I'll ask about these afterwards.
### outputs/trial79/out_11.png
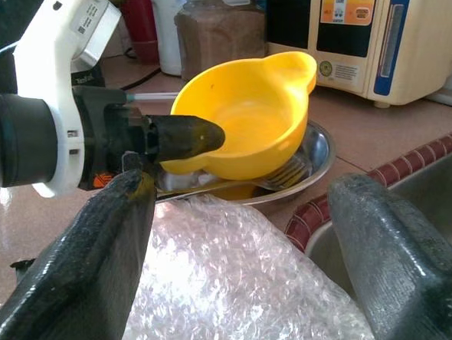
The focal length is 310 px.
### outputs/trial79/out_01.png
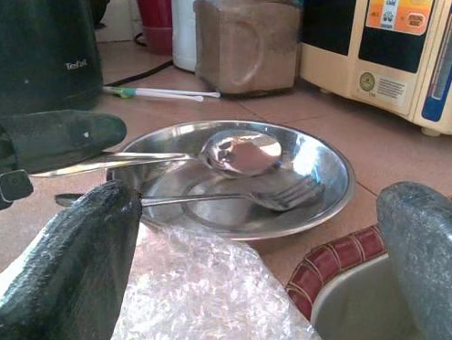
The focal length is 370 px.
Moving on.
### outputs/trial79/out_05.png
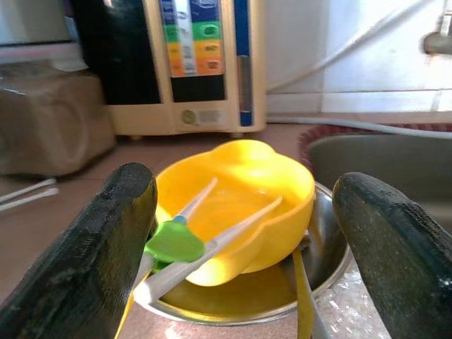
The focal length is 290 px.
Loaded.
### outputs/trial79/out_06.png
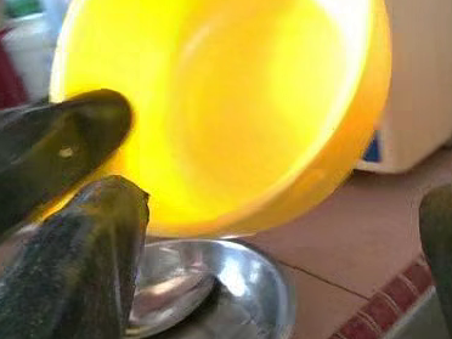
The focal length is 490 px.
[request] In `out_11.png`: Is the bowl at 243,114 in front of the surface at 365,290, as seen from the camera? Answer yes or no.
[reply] No.
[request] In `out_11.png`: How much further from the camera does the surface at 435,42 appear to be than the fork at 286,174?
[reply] 7.4 cm.
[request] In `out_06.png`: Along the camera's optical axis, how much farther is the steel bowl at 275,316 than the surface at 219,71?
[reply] 4.4 cm.
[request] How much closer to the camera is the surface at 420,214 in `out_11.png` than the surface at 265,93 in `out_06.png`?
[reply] 11.2 cm.
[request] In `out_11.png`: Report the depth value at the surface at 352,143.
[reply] 31.3 cm.
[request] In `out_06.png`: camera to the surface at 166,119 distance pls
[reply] 19.5 cm.
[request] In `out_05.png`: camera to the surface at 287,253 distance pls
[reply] 17.3 cm.
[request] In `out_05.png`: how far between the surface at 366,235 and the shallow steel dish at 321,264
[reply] 10.1 cm.
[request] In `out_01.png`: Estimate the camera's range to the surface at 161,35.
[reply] 64.1 cm.
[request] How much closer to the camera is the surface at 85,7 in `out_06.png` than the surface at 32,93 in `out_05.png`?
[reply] 10.6 cm.
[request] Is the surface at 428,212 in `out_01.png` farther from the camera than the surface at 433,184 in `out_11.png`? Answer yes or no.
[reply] No.
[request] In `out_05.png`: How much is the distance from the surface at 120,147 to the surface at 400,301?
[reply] 39.8 cm.
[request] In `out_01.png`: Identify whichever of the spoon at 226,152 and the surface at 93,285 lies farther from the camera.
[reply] The spoon at 226,152.
